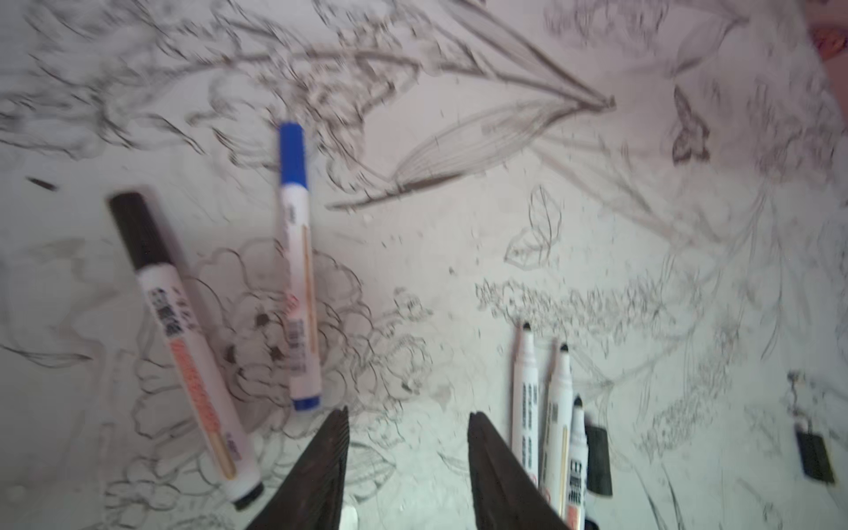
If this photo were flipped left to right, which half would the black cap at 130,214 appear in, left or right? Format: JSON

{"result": "right"}

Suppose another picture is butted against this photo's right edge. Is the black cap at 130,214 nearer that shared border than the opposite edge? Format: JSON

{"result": "no"}

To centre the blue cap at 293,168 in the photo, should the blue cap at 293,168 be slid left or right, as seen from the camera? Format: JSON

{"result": "right"}

